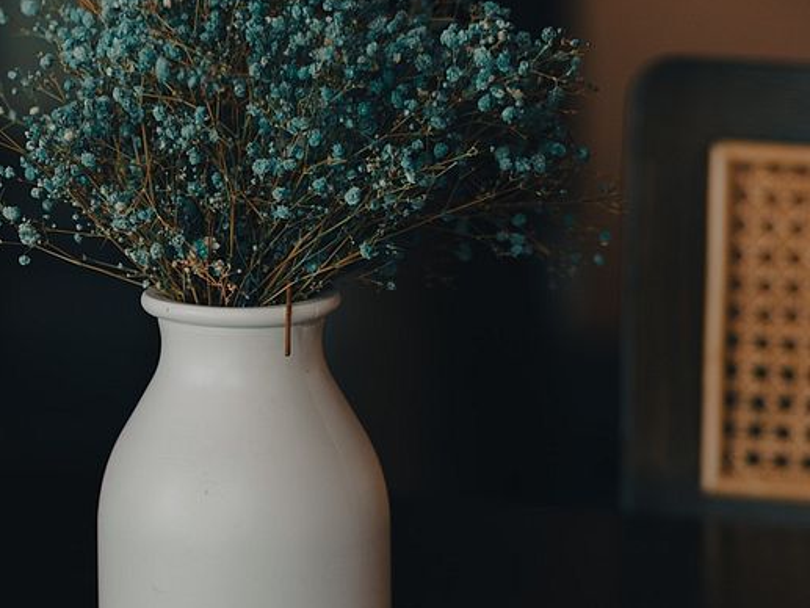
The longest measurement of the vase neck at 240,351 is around 0.06 m.
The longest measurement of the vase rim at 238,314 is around 0.08 m.
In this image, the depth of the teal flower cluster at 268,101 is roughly 1.59 m.
